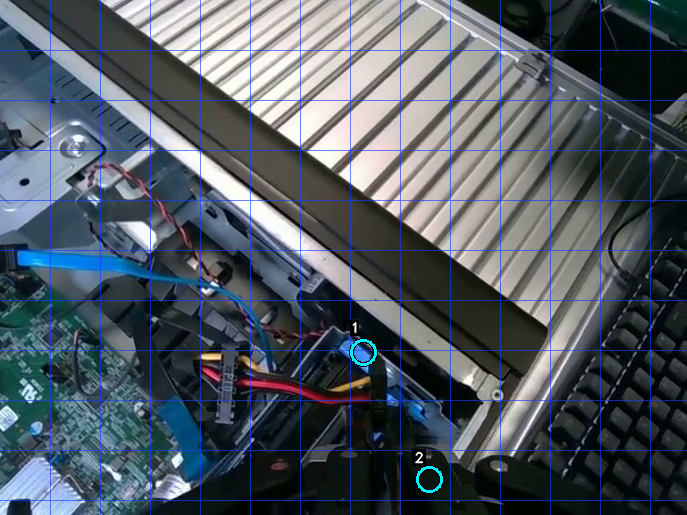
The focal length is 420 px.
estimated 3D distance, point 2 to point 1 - 8.8 centimetres
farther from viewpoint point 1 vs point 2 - point 1
